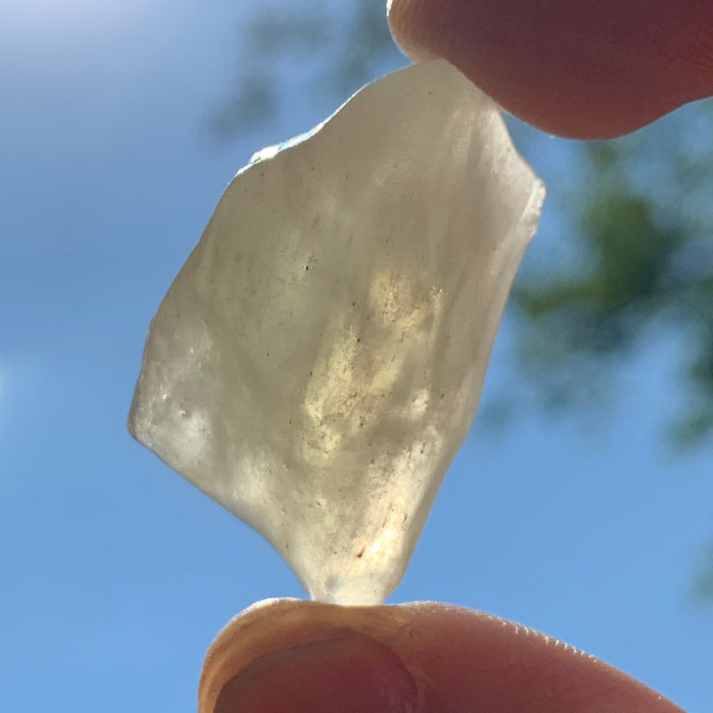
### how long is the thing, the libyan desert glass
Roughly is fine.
~0.04 m

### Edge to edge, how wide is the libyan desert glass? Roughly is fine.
~0.02 m

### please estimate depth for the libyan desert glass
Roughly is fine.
~0.09 m

